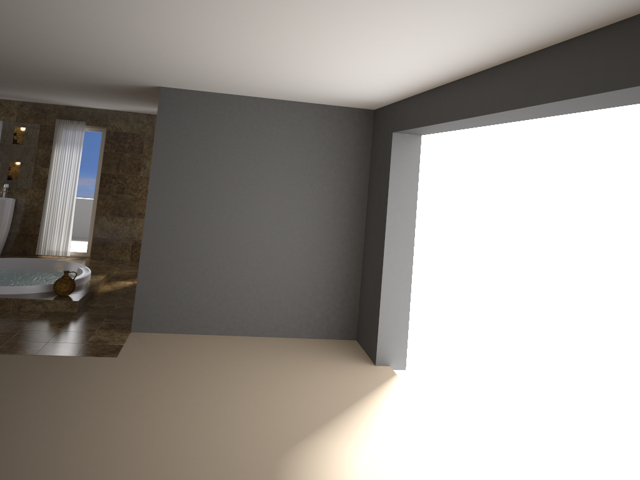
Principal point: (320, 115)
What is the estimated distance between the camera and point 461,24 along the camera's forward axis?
256 cm

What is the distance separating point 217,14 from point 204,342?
378cm

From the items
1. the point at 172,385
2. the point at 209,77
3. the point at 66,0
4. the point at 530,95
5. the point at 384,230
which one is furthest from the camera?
the point at 384,230

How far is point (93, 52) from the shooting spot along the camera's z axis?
4075 mm

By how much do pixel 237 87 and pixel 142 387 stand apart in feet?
8.72

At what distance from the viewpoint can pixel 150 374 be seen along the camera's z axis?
441 centimetres

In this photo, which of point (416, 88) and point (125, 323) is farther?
point (125, 323)

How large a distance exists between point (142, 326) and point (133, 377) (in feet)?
3.79

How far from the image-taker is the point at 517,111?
3146 millimetres

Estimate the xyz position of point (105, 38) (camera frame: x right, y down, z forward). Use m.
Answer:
(-1.41, -0.51, 3.55)

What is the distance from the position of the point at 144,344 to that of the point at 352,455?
2.51 m

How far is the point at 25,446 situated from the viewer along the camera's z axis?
10.4ft

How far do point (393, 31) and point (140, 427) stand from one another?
118 inches

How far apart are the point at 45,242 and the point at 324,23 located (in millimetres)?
7947

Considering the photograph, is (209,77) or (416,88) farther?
(209,77)

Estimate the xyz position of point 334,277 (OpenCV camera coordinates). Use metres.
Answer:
(0.15, 1.74, 5.81)

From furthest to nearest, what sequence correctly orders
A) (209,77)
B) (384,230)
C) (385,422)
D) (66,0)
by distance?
(384,230)
(209,77)
(385,422)
(66,0)

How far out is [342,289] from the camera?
582 cm

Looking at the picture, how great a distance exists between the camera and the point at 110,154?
915cm

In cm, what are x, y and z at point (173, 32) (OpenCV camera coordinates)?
(-87, -50, 322)

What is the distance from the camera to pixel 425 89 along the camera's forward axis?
4.42 metres

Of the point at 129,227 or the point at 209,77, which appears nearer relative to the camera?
the point at 209,77

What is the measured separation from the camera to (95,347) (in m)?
4.89
